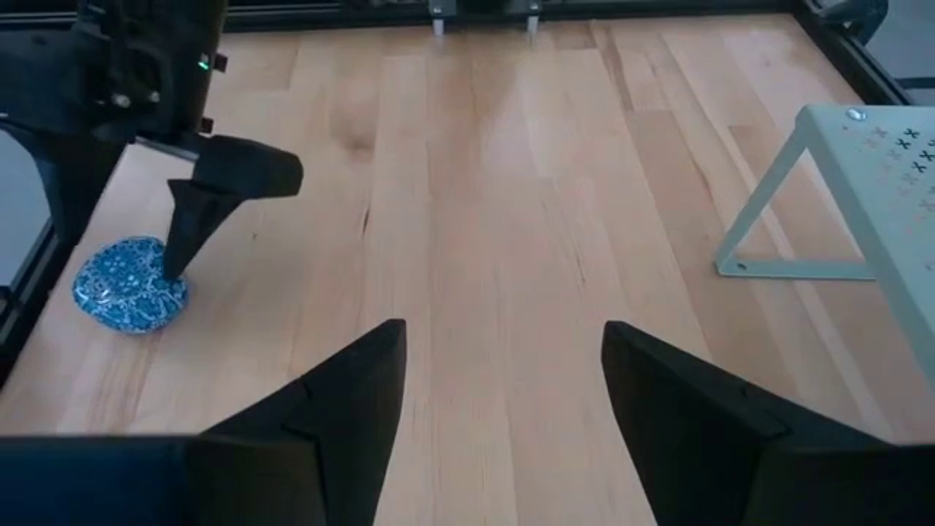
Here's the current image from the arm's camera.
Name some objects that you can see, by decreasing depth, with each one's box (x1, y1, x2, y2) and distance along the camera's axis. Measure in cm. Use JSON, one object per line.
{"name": "light green metal stand", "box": [714, 129, 875, 281], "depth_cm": 35.4}
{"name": "blue speckled ball", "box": [73, 237, 188, 335], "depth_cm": 30.2}

